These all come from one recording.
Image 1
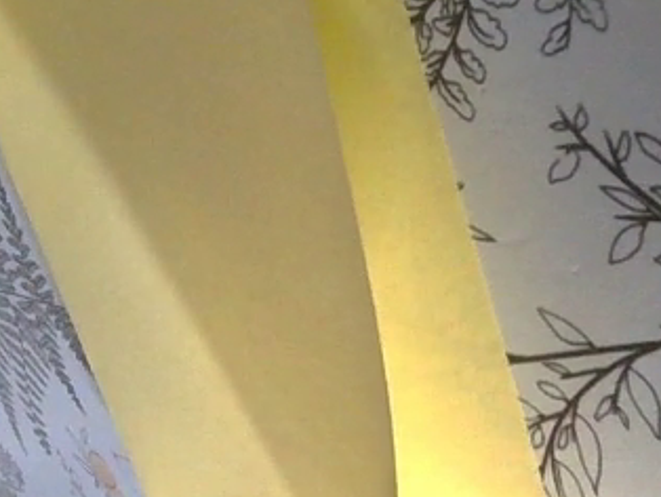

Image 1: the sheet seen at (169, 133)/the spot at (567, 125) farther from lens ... the sheet seen at (169, 133)
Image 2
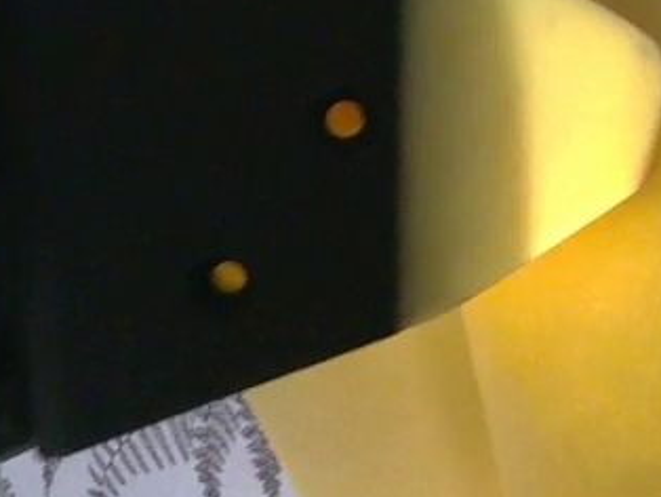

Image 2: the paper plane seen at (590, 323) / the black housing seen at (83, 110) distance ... 7 cm
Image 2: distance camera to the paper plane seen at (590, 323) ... 10 cm
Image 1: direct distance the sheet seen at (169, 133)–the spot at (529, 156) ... 6 cm
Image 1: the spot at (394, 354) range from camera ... 9 cm
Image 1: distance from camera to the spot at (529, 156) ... 7 cm
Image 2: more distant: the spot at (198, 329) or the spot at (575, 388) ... the spot at (575, 388)
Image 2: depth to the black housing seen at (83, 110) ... 7 cm
